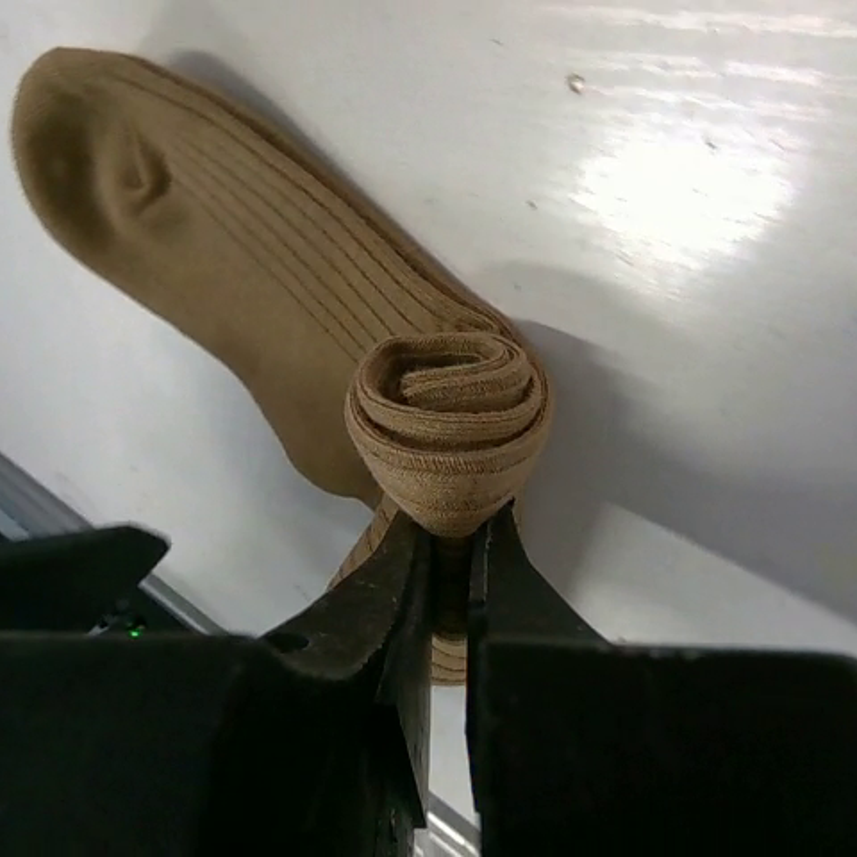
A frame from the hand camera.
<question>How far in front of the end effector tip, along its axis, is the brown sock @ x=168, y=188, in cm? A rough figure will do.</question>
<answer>8 centimeters</answer>
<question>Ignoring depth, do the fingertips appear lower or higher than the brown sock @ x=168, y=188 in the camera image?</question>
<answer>lower</answer>
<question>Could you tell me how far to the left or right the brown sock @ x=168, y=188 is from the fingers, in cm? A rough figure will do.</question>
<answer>8 centimeters to the left</answer>
